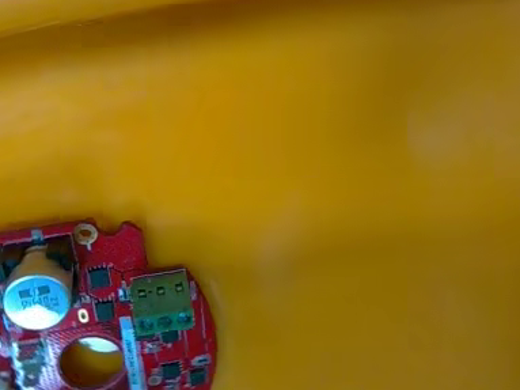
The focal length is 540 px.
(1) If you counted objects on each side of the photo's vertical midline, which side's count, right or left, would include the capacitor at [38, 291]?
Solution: Left
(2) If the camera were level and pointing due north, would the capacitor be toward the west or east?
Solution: West
